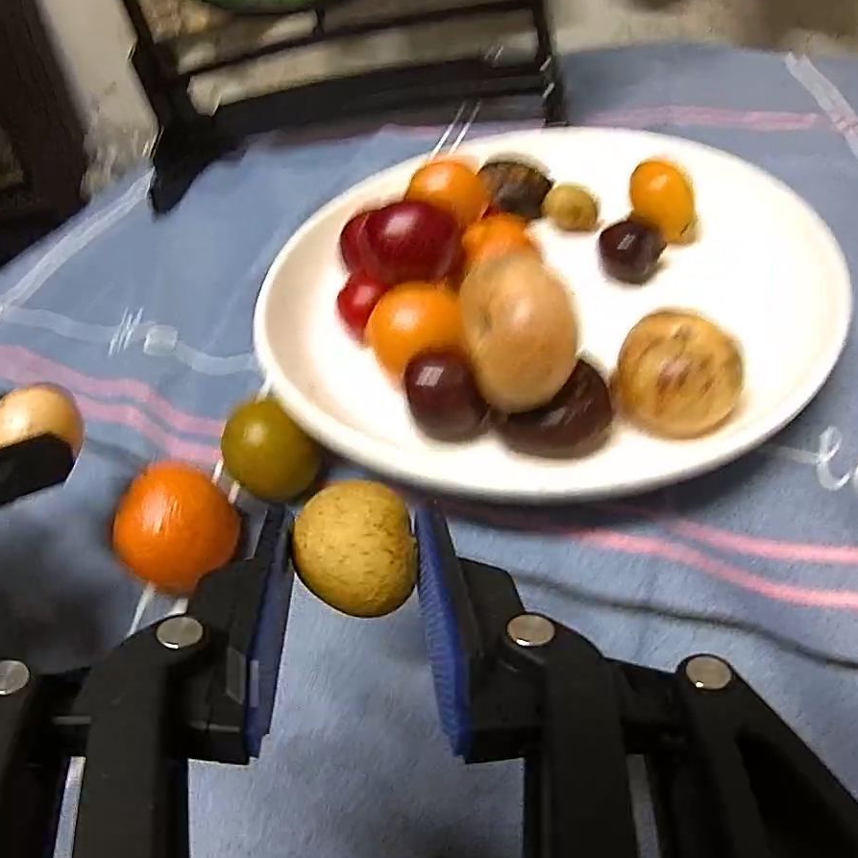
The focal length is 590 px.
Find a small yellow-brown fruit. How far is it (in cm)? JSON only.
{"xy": [355, 545], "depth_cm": 10.7}
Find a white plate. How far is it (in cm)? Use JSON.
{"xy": [789, 357], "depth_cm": 16.9}
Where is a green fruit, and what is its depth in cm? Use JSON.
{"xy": [268, 449], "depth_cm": 20.0}
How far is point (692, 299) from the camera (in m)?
0.223
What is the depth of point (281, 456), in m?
0.200
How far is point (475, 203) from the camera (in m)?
0.246
